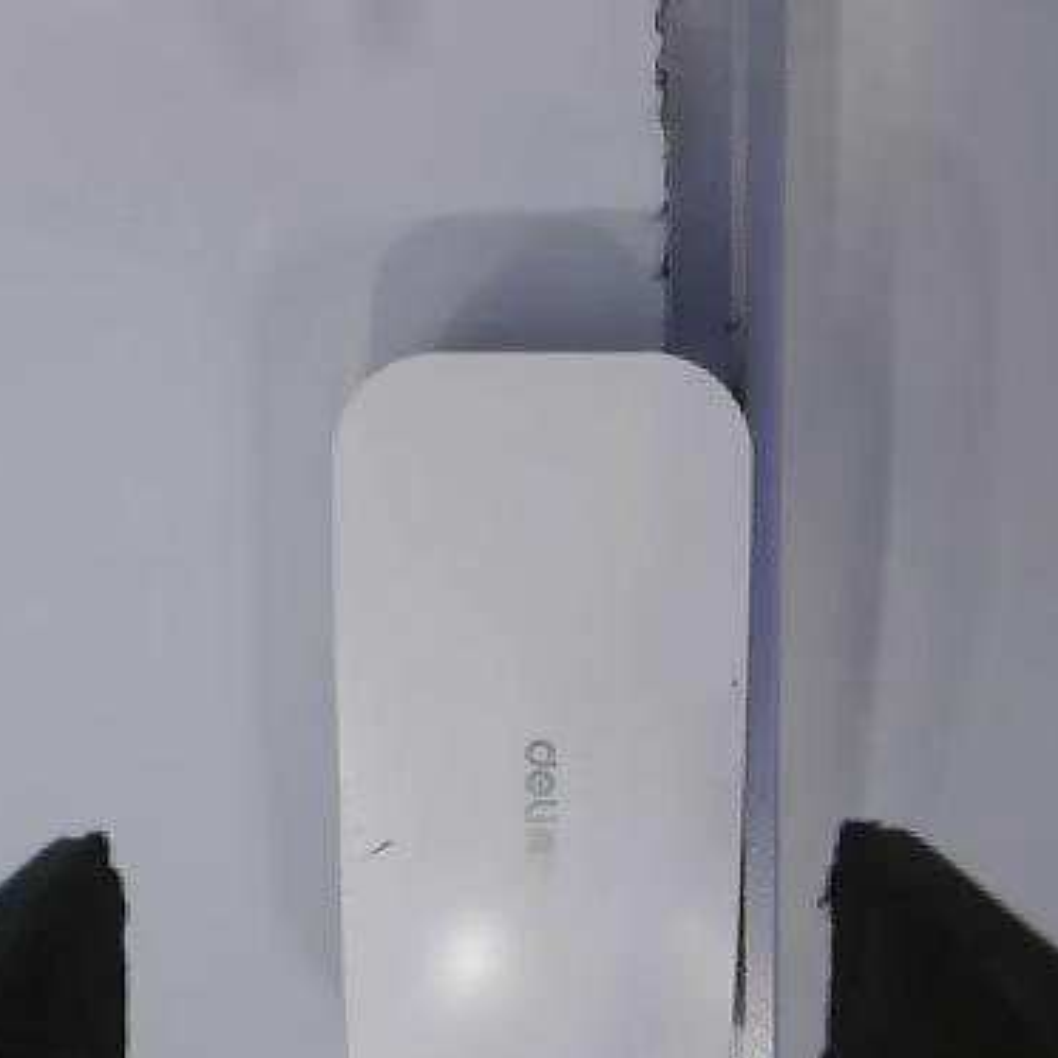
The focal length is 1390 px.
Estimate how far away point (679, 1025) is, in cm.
22.4
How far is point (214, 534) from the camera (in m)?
0.23
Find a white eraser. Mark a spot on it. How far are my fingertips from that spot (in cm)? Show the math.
Where the fingertips would meet: at (472, 920), depth ≈ 12.1 cm
White eraser: at (540, 509), depth ≈ 20.5 cm
Ahead = object depth - fingertip depth = 20.5 - 12.1 = 8.4 cm
Right of the fingertips ≈ 0.9 cm
Down from the fingertips ≈ -4.3 cm
Distance = √(ahead² + right² + down²) = √(8.4² + 0.9² + (-4.3)²) = 9.5 cm
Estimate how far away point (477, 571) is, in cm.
20.7
